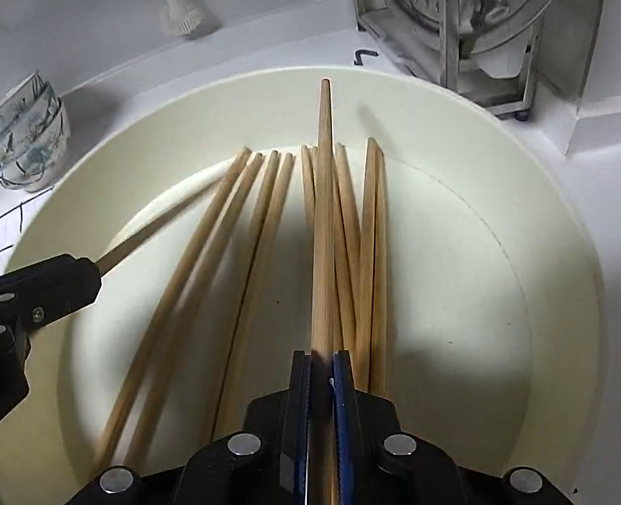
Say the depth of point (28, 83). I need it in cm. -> Approx. 29.0 cm.
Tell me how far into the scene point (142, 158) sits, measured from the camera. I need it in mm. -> Approx. 244 mm.
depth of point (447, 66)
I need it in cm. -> Approx. 23.8 cm.
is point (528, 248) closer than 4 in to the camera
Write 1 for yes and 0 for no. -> 0
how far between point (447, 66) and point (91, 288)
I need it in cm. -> Approx. 24.3 cm.
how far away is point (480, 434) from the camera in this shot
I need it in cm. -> Approx. 14.6 cm.
